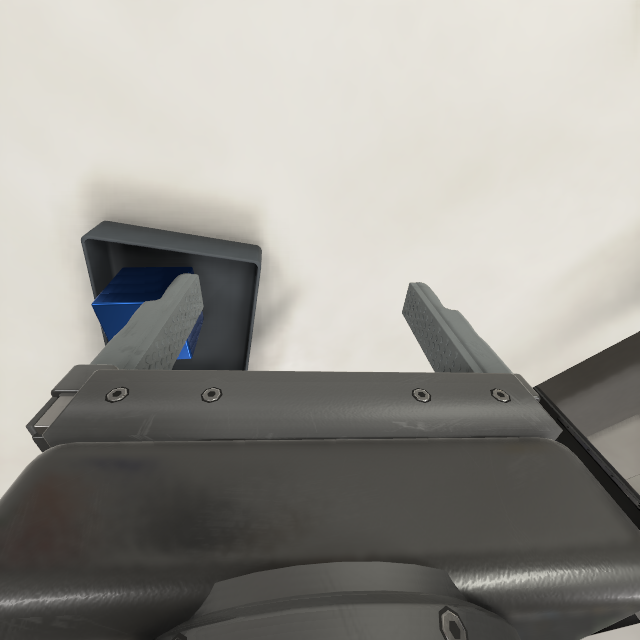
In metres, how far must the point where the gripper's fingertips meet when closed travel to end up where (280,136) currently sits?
0.141

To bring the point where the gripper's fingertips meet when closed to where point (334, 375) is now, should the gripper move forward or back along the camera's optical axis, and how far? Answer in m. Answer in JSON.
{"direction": "back", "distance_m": 0.086}

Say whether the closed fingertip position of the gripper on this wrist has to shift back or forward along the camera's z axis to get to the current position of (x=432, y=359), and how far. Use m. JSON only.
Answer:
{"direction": "back", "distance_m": 0.031}

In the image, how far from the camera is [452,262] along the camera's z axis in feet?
1.024

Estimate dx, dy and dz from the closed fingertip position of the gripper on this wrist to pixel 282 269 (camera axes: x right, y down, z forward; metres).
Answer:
(-0.029, -0.035, 0.127)

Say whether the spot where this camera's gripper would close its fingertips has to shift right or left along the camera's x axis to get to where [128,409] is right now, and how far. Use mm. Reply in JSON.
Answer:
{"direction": "left", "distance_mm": 34}

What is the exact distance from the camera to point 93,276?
235 millimetres

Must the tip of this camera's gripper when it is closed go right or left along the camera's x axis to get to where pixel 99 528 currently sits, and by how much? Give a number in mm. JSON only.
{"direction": "left", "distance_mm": 26}

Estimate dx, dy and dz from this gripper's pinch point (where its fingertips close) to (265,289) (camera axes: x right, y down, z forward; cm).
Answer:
(-4.8, -1.7, 13.8)

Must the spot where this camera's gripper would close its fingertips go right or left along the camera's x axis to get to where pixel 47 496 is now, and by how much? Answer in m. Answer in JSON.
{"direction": "left", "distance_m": 0.037}

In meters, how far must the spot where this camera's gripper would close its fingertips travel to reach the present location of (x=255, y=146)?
0.140

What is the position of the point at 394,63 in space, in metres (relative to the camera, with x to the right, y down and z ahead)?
(0.052, -0.179, 0.208)

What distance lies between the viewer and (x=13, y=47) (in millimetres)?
179

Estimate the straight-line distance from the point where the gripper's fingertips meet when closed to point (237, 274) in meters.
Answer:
0.143

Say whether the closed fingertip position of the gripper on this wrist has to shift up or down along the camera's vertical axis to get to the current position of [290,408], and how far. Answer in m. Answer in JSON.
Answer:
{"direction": "down", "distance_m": 0.034}

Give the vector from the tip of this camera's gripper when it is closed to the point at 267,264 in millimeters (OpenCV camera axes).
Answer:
(-43, -39, 122)

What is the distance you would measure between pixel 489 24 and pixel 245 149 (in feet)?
0.616

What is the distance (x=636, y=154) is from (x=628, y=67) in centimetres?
7.8

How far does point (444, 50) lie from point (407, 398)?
0.839 feet

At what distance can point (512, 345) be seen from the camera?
1.325 ft
